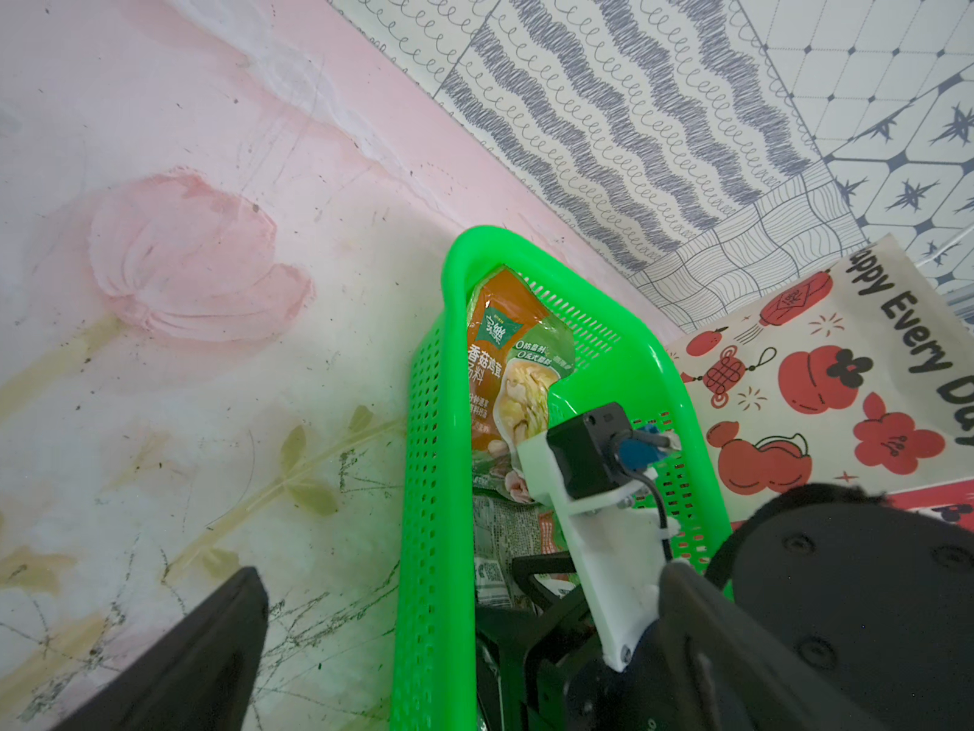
How far should the hand move laterally to line up with the packet at pixel [521, 348]?
4.5 centimeters right
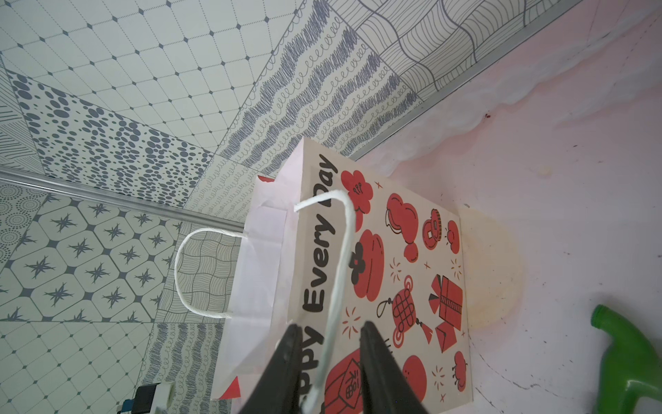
How far should the hand move laterally to line up with the bag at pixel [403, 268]?
7.3 centimeters right
